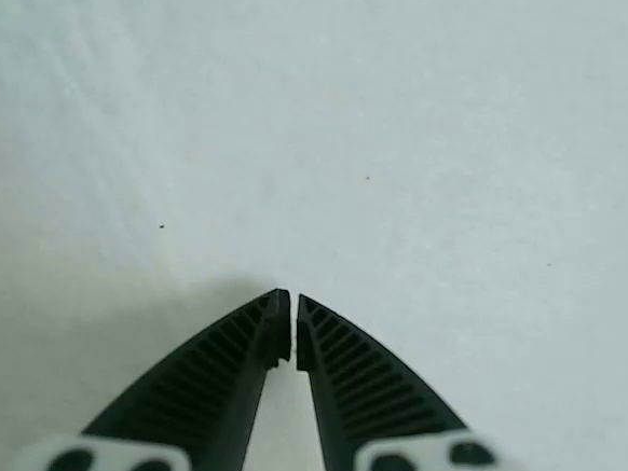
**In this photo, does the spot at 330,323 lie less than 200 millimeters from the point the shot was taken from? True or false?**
true

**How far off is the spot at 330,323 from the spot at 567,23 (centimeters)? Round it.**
12 centimeters

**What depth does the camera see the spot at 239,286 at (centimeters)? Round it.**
14 centimeters

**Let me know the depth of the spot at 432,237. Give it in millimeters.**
145 millimeters

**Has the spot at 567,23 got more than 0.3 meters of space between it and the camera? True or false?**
false

